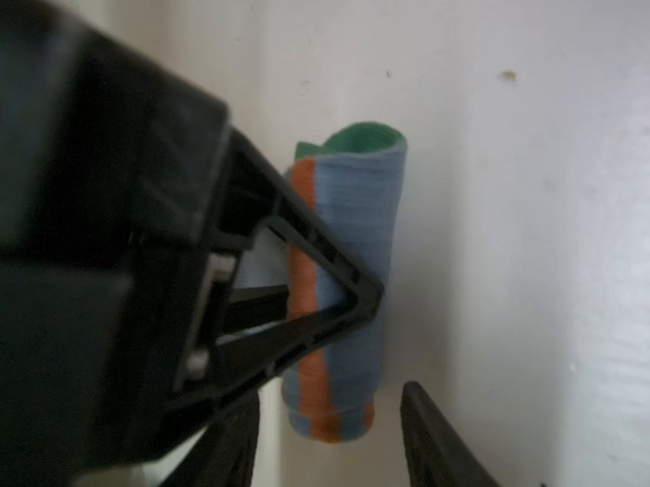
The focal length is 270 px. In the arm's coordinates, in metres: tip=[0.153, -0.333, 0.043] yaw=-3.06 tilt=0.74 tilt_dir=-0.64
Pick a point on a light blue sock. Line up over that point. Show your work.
Light blue sock: pixel (361, 211)
Spot straight below the gripper: (334, 395)
Gap right in the picture ≈ 0.010 m
Gap up in the picture ≈ 0.060 m
Picture right, in the arm's axes = (cos(yaw), sin(yaw)) = (cos(-3.06), sin(-3.06)) = (-0.997, -0.082)
Picture up, in the arm's axes = (-sin(yaw), cos(yaw)) = (0.082, -0.997)
Move = gap right × picture right + gap up × picture up = 0.010 × (-0.997, -0.082) + 0.060 × (0.082, -0.997) = (-0.005, -0.061) m
Goal = tip + move = (0.153, -0.333) + (-0.005, -0.061) = (0.148, -0.394) m
Distance to move = √((-0.005)² + (-0.061)²) = 0.061 m
Lined up to begin with (within 0.02 m)? 0.061 ≥ 0.02, so no
